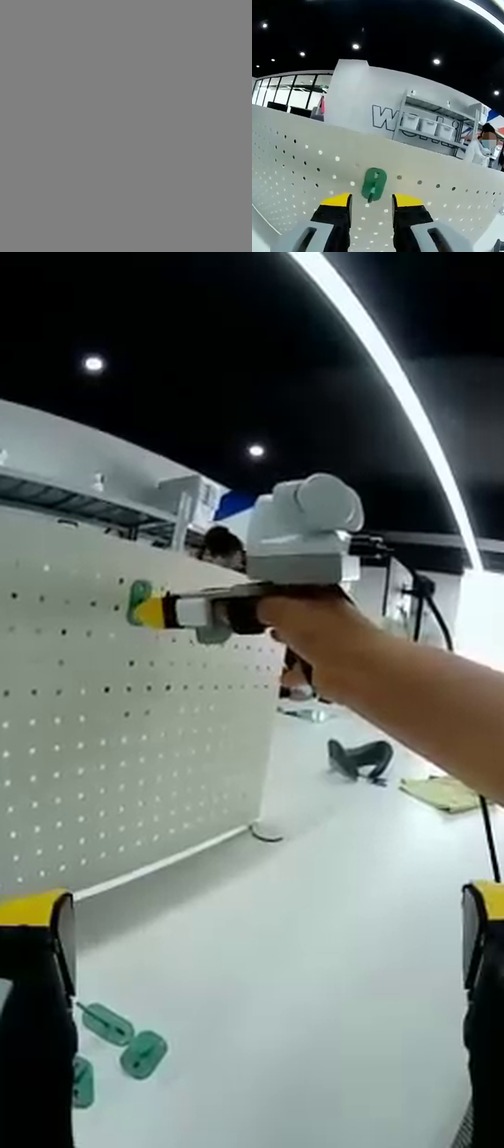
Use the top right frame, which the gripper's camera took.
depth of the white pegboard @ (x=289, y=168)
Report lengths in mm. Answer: 161mm
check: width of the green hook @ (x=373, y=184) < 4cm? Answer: Yep
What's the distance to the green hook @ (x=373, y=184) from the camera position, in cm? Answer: 13.7cm
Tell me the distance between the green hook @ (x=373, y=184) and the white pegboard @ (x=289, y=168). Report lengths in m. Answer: 0.138m
